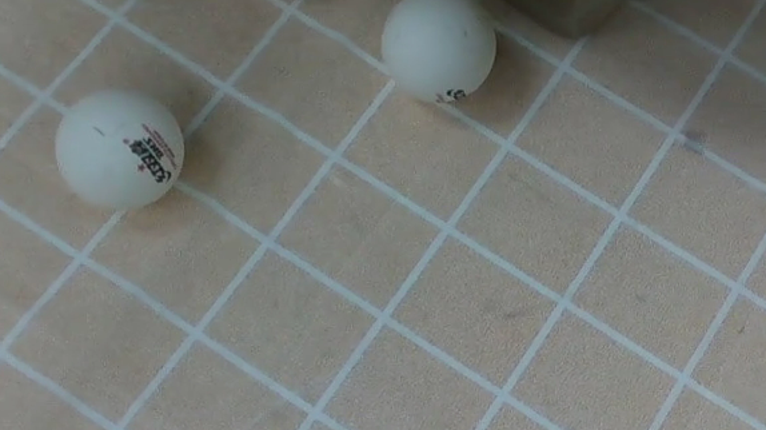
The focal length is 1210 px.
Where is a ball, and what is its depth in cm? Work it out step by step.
Pixel: (118, 135)
Edges: (55, 150), (183, 150)
Apparent size = 183 - 55 = 128 px
Actual size ≈ 3.9 cm
Distance = focal length × actual size / apparent size = 1210 × 3.9 / 128 = 36.9 cm
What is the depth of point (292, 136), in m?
0.427
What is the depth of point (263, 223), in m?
0.415
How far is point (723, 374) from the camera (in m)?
0.410
